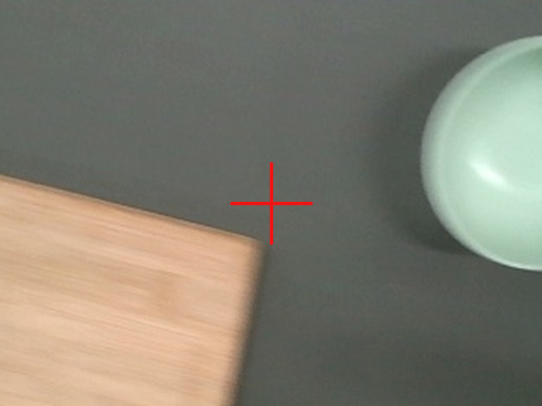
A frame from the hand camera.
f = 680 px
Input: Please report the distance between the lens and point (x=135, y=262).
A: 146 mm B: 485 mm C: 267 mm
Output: B
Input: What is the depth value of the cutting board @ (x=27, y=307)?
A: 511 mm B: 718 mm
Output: A
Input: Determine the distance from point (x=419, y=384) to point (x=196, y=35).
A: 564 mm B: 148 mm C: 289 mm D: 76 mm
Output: C
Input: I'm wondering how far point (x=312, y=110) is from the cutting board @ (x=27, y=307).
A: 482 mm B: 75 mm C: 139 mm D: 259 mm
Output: D
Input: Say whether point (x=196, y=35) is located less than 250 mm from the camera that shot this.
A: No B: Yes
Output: A
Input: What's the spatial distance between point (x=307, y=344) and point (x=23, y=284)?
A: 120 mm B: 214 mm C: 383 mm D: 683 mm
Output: B
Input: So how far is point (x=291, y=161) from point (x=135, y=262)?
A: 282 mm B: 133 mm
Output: B
